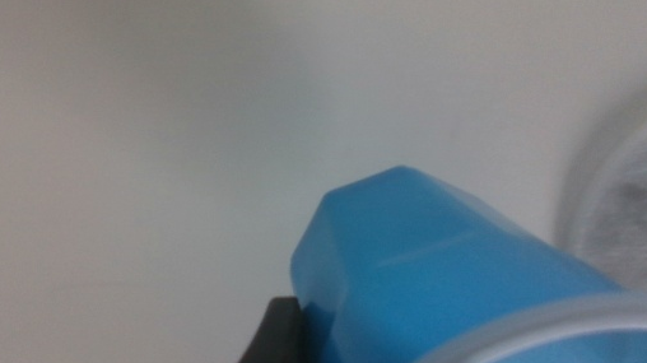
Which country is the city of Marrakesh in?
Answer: Morocco
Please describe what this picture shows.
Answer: A blurry close-up of a blue, angular object with a pale curved edge across it, against a plain greyish-white surface, with part of a round, pale-rimmed item at the right edge.
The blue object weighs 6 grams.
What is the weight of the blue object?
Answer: 6 grams
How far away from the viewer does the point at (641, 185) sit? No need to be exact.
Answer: The estimated depth of the point at (641, 185) from the camera is 194mm.
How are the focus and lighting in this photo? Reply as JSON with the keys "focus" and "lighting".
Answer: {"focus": "blurry", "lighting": "dim and soft"}
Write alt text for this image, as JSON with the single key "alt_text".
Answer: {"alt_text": "Blurry close-up of a blue angular object on a plain pale surface, with part of a round grey item at the right edge"}
